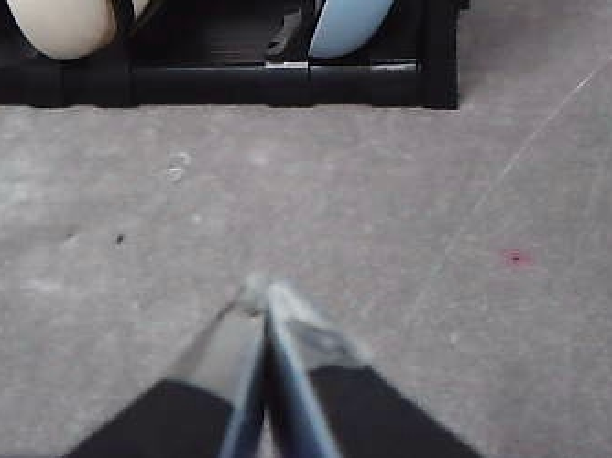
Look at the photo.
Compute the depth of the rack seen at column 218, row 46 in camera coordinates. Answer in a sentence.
The rack seen at column 218, row 46 appears at a camera distance of 45.4 centimetres.
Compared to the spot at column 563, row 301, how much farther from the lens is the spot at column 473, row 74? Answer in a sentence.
Relative to the spot at column 563, row 301, the spot at column 473, row 74 is further back by 11.8 centimetres.
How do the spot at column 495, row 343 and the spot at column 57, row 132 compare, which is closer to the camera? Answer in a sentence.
Measured from the camera, the closer of the spot at column 495, row 343 and the spot at column 57, row 132 is the spot at column 495, row 343.
